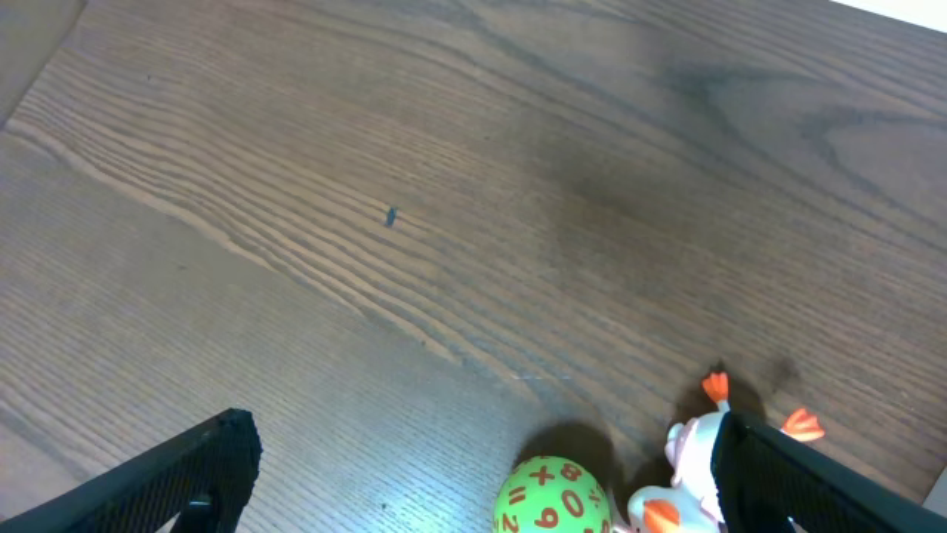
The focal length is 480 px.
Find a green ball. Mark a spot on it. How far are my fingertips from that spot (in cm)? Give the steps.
Where the fingertips would meet: pixel (472, 437), depth ~ 9.5 cm
Green ball: pixel (551, 501), depth ~ 25.1 cm
Ahead = object depth - fingertip depth = 25.1 - 9.5 = 15.6 cm
Right of the fingertips ~ 4.0 cm
Down from the fingertips ~ 8.9 cm
Total distance = sqrt(ahead**2 + right**2 + down**2) = sqrt(15.6**2 + 4.0**2 + 8.9**2) = 18.4 cm
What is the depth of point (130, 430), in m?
0.348
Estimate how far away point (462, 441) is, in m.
0.317
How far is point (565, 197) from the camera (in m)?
0.343
